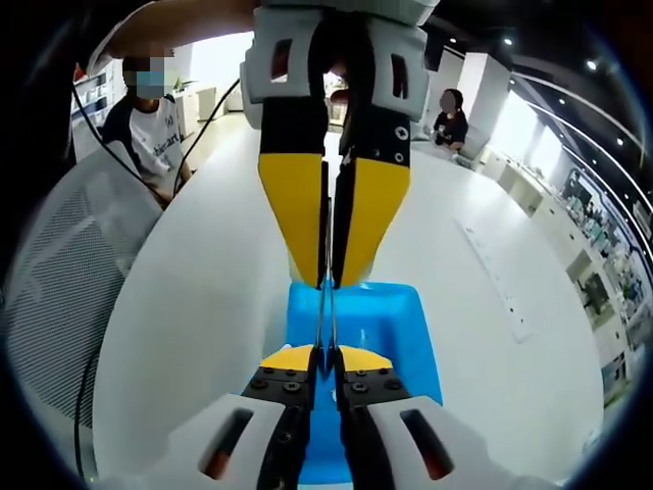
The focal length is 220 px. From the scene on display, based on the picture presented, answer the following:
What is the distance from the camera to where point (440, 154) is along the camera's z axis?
65.85 inches

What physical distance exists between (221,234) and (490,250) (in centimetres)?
50.5

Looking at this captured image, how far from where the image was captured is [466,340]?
0.724 feet

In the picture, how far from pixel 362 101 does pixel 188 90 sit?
3965 millimetres

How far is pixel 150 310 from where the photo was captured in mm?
176

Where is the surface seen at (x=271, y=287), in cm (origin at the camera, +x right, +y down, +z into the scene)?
(-6.4, 4.3, 23.5)

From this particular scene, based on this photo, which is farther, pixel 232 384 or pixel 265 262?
pixel 265 262

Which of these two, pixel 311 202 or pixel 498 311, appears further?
pixel 498 311

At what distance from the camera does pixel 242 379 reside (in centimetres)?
16.0

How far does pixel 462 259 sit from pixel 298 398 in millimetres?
367

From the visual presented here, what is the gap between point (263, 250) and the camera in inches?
10.63

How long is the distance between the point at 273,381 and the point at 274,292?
0.165 meters

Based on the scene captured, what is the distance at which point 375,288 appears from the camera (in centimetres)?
19.6

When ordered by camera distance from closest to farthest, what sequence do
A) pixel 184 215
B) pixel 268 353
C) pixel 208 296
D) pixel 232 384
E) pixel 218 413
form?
pixel 218 413 < pixel 232 384 < pixel 268 353 < pixel 208 296 < pixel 184 215

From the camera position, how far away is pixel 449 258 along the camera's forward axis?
1.061 ft

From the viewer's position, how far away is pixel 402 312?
20.9cm

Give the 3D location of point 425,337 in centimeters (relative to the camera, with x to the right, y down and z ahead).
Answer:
(8.7, 7.9, 16.8)
